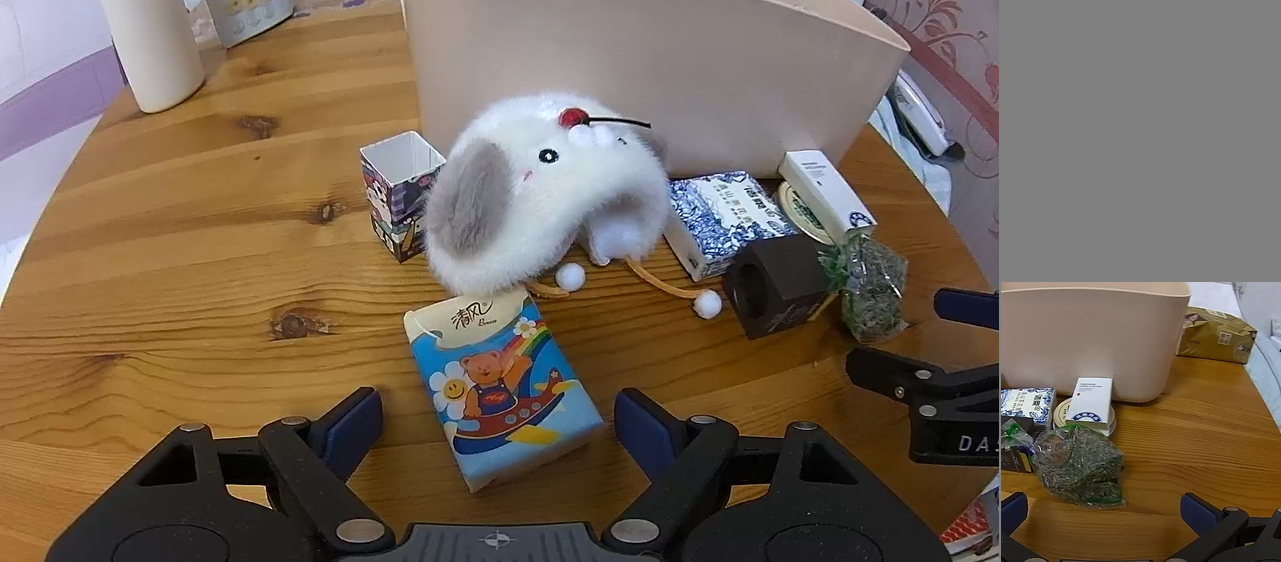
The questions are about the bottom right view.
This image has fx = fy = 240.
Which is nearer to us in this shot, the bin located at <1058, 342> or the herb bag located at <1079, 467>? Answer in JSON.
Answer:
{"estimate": "herb bag"}
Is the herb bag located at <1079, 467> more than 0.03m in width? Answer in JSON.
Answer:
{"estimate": true}
